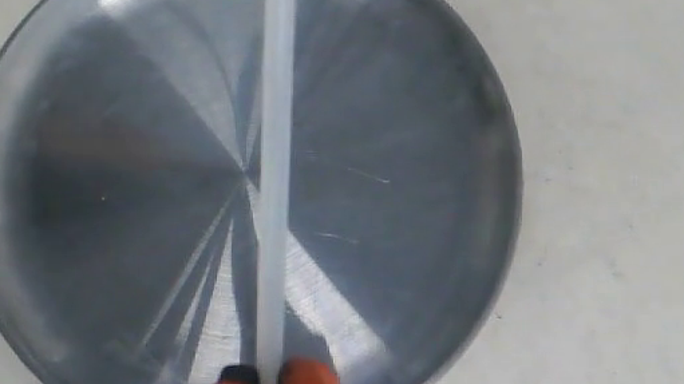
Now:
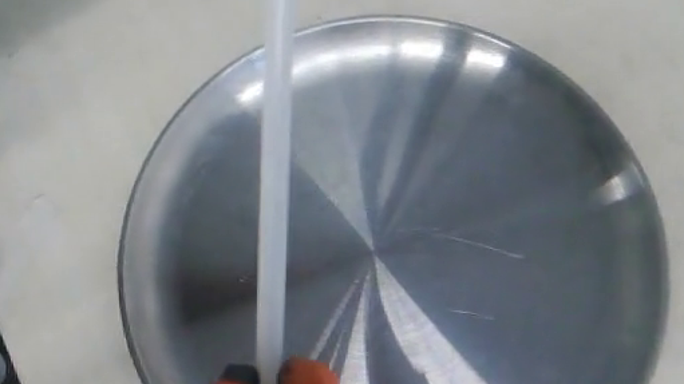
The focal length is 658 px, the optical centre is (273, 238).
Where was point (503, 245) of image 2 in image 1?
[372, 170]
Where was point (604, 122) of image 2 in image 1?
[473, 50]
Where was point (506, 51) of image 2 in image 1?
out of view
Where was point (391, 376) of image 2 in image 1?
[256, 298]
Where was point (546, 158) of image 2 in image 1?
[418, 84]
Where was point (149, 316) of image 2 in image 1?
out of view
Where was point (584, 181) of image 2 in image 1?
[451, 108]
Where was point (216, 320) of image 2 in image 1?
[73, 239]
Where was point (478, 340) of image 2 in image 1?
[343, 263]
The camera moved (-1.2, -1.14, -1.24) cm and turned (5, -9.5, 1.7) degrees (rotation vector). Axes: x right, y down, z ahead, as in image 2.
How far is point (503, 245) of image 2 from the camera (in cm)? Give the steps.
In image 1: (372, 170)
Lens distortion: small
With the camera's turn undone = (372, 170) rotated by (-5, 9.5, -1.7) degrees = (485, 222)
Shift in y = 222 - 245 = -23 px
Pixels from centre = 222 - 238 = -16 px
Depth = (focal length * move down - pixels from centre * move ahead) / shift = (658 * (-1.14) - (-16) * (-1.24)) / (-23) = (-750.12 - 19.84) / (-23) = -769.96 / (-23) = 33.5 cm
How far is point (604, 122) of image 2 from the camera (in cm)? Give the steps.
In image 1: (473, 50)
Lens distortion: small
With the camera's turn undone = (473, 50) rotated by (-5, 9.5, -1.7) degrees = (588, 93)
Shift in y = 93 - 122 = -29 px
Pixels from centre = 93 - 238 = -145 px
Depth = (focal length * move down - pixels from centre * move ahead) / shift = (658 * (-1.14) - (-145) * (-1.24)) / (-29) = (-750.12 - 179.8) / (-29) = -929.92 / (-29) = 32.1 cm
